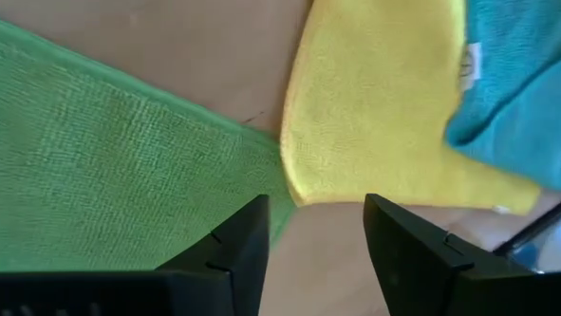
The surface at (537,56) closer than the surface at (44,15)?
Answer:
nope
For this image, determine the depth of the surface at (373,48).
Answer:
around 15.7 centimeters
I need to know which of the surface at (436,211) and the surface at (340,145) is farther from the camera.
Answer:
the surface at (436,211)
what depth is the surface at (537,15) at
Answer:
around 18.8 centimeters
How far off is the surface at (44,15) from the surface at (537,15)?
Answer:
around 25.8 centimeters
